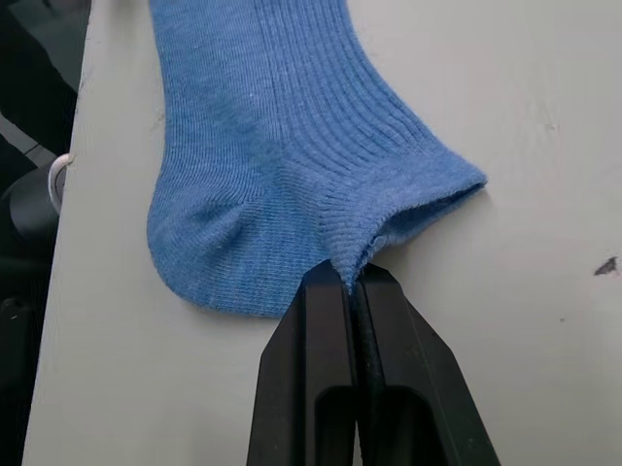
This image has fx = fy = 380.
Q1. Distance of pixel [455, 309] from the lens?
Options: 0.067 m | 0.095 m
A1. 0.095 m

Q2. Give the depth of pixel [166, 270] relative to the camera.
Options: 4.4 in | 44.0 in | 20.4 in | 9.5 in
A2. 4.4 in

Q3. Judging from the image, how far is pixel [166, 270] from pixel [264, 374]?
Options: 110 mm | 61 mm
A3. 61 mm

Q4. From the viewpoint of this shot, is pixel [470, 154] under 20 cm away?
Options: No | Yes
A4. Yes

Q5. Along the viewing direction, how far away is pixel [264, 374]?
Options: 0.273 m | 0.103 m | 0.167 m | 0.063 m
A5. 0.063 m

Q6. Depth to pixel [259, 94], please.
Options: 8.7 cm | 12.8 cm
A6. 12.8 cm

